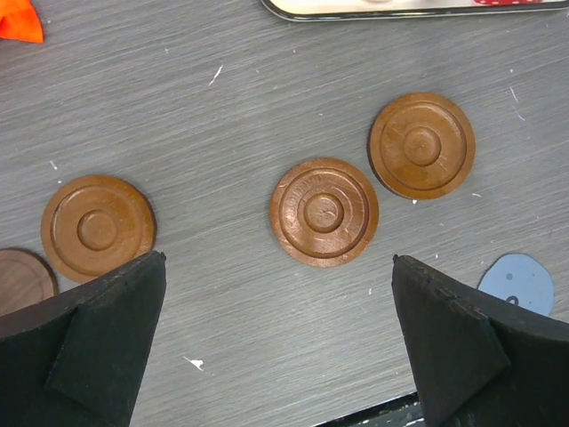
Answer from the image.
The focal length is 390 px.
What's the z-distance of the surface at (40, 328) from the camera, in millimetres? The surface at (40, 328) sits about 75 mm away.
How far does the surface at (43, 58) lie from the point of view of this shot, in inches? Looks like 15.1 in.
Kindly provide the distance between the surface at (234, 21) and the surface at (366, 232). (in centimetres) 25.3 cm
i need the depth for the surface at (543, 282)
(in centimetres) About 40.0 cm.
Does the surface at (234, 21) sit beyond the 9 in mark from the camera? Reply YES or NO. YES
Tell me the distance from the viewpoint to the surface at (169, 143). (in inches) Close to 15.3 in.
